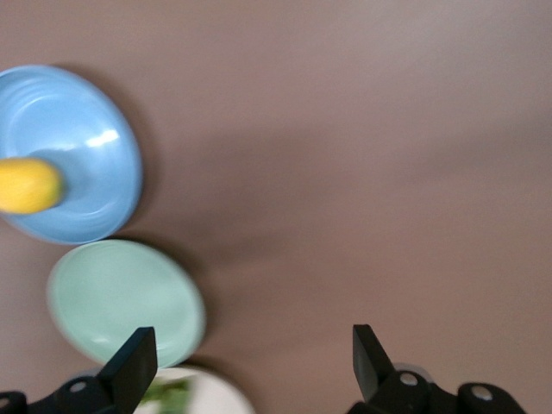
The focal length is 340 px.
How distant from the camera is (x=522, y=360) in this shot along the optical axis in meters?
0.42

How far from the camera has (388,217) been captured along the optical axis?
1.226 ft

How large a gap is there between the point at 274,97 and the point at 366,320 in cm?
29.0

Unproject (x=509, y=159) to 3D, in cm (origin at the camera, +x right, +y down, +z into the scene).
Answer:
(23.9, -5.1, 34.1)

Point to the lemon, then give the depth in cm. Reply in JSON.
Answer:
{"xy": [27, 186], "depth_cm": 34.2}

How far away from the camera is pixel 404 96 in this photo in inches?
13.05

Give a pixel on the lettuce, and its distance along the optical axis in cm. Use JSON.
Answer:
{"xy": [168, 393], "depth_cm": 45.5}

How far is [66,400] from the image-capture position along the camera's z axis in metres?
0.10

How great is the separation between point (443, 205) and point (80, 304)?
1.540ft

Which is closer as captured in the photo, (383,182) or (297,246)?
(383,182)

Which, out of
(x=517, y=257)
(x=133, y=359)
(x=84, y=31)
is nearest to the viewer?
(x=133, y=359)

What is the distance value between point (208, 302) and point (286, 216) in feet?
0.52

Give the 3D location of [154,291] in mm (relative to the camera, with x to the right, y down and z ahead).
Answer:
(-157, 106, 425)

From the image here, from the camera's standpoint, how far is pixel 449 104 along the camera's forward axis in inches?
12.99

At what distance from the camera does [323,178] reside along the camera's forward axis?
36.6cm

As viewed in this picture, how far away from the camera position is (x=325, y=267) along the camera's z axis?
40.1 centimetres

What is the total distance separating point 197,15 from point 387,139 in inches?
8.94

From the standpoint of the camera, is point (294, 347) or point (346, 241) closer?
point (346, 241)

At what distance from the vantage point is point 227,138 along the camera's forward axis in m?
0.36

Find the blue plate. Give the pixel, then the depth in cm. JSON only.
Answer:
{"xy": [78, 147], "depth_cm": 36.9}
